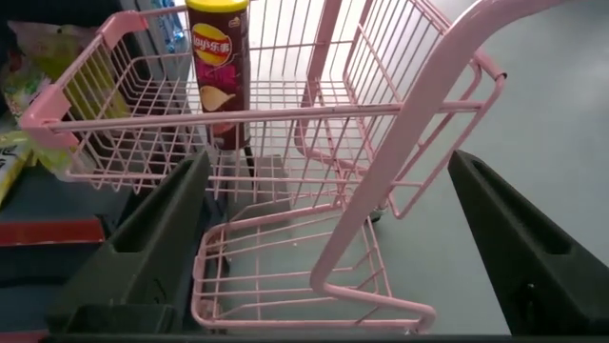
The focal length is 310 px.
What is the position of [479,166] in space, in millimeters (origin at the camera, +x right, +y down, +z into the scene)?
(60, -2, 106)

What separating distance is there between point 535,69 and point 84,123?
81.16 inches

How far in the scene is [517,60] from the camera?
1.724 metres

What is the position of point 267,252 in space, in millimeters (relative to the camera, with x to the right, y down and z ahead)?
(-110, 246, 959)

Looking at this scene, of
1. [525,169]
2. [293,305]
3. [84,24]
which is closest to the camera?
[84,24]

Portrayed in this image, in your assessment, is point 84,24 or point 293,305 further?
point 293,305

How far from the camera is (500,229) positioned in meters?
0.088

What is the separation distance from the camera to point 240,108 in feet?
1.391

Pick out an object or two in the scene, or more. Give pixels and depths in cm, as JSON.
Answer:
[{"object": "maroon can", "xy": [218, 66], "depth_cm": 37.4}, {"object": "pink cart", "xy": [304, 112], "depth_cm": 29.2}]

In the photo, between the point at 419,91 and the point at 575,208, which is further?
the point at 575,208

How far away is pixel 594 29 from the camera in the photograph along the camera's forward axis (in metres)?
1.913

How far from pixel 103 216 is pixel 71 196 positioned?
0.072 m

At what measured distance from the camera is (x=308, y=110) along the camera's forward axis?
29.1 centimetres

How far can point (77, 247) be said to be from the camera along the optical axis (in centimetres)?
51.9

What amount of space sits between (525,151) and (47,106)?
152.8 centimetres

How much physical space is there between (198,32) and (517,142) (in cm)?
141.0

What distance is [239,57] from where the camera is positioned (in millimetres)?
373

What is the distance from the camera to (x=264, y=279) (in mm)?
907
